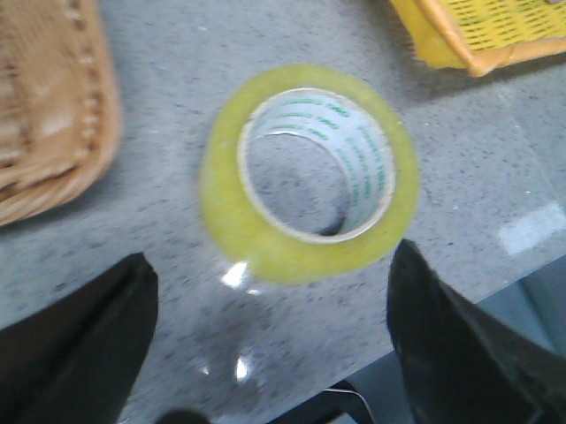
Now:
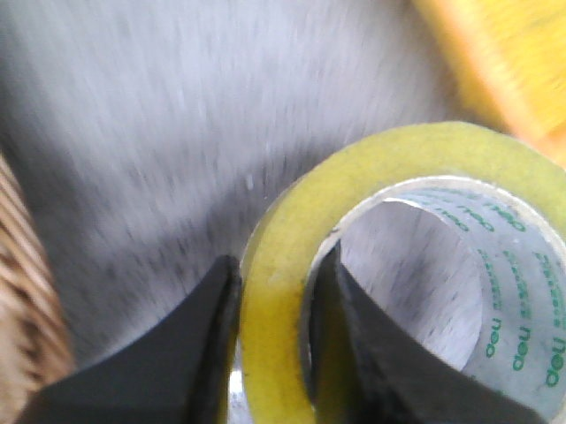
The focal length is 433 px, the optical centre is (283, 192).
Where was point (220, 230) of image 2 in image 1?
hidden
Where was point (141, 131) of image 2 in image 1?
[163, 42]
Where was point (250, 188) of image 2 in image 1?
hidden
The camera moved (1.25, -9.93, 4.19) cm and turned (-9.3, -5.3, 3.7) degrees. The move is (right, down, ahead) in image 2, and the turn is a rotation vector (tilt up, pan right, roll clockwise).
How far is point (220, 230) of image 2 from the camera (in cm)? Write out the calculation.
In image 1: hidden, so can't triangulate
Depth ≈ 21.0 cm
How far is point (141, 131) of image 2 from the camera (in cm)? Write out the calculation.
In image 1: (163, 42)
Lens distortion: small
Corrected for the turn = (163, 42) rotated by (9.3, 5.3, -3.7) degrees = (186, -30)
Disparity in y = -30 - 131 = -161 px
Pixels from centre = -30 - 192 = -222 px
Depth = (focal length · move down - pixels from centre · move ahead) / disparity = (433 · (-9.93) - (-222) · 4.19) / (-161) = (-4299.69 - (-930.18)) / (-161) = -3369.51 / (-161) = 20.9 cm
